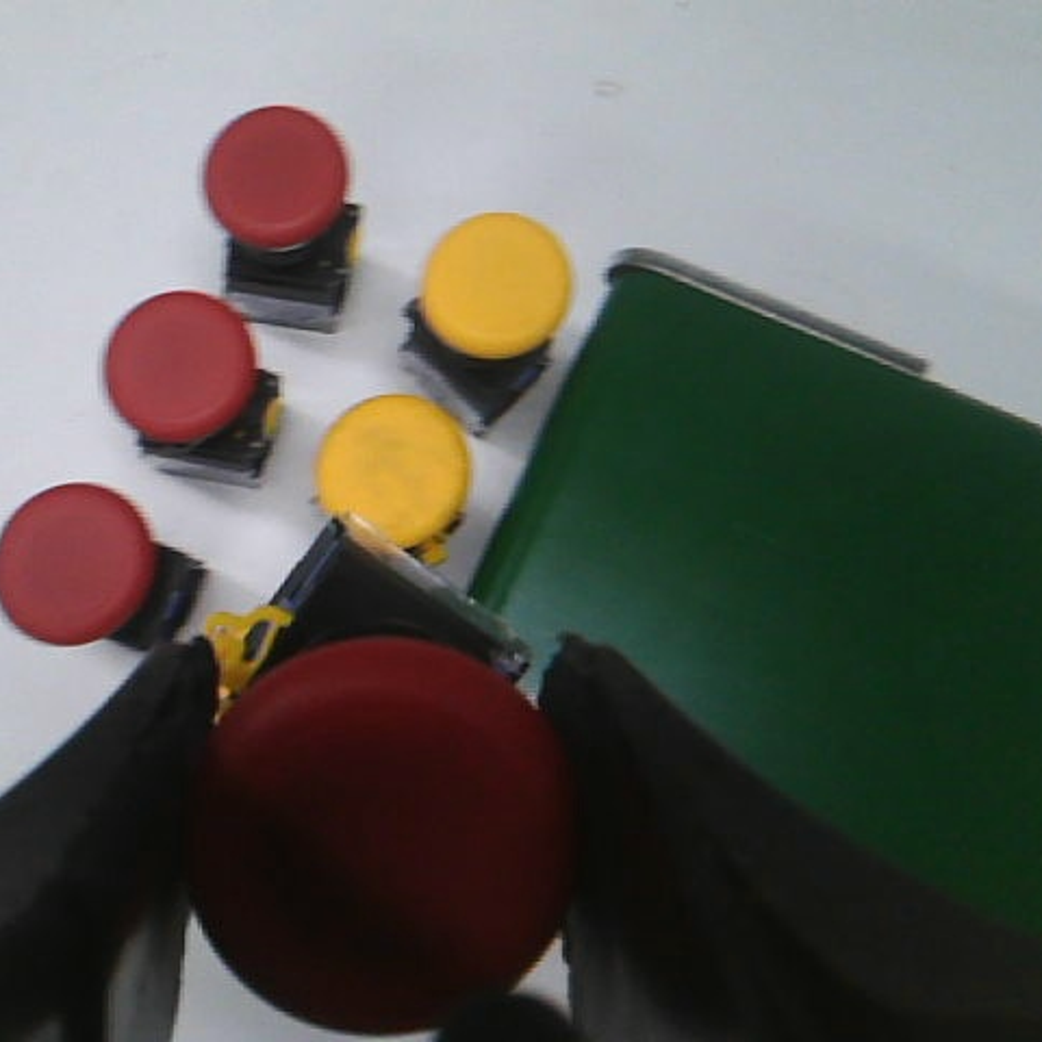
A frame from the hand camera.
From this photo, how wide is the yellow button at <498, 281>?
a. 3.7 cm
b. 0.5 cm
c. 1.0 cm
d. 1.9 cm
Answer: a.
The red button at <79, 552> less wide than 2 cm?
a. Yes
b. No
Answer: b.
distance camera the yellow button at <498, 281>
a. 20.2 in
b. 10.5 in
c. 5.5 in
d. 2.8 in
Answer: b.
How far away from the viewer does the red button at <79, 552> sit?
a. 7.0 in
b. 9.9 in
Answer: b.
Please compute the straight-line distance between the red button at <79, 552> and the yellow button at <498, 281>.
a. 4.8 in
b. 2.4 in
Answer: a.
